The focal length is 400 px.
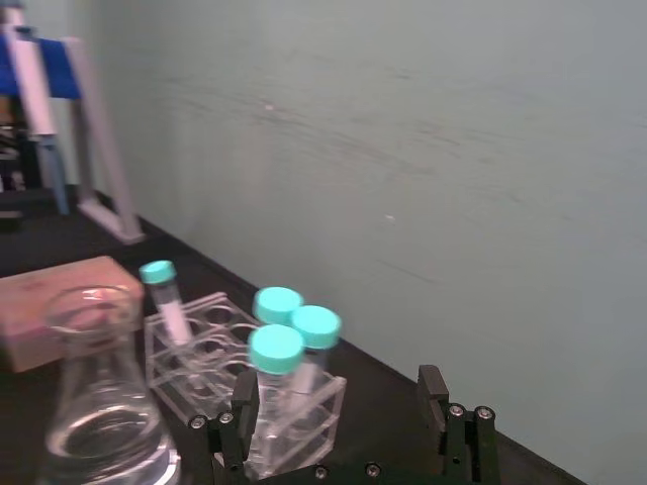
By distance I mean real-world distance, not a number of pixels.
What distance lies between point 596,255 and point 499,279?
128mm

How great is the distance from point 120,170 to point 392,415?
49.6 cm

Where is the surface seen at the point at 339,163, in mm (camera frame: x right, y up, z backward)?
(31, 145, -721)

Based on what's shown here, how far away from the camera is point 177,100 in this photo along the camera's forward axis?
967 mm

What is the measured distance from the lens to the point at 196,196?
1024mm

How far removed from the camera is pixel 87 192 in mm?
670

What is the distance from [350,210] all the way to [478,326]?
0.294 meters

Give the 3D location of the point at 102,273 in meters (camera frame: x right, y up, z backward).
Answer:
(-0.230, -0.031, -0.414)

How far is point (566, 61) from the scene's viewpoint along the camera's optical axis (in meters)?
0.470

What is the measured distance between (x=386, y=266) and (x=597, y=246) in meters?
0.319

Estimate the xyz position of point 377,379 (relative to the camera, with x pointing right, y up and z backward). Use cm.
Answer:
(5.6, -13.8, -40.4)

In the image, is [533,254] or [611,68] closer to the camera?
[611,68]

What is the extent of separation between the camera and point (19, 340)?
1.097ft

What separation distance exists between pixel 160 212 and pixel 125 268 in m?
0.679

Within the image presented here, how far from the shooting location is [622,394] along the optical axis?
1.702 feet

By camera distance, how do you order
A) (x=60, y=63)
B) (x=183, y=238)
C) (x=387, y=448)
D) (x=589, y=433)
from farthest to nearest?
(x=183, y=238) → (x=589, y=433) → (x=60, y=63) → (x=387, y=448)

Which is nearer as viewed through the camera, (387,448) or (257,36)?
(387,448)

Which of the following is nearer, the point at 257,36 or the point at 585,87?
the point at 585,87

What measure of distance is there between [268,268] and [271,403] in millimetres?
670

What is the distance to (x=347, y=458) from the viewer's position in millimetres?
319

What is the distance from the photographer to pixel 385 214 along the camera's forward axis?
0.686m

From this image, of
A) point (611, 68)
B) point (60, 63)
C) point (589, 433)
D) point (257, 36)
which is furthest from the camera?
point (257, 36)

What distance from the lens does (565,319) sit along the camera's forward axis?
0.541m
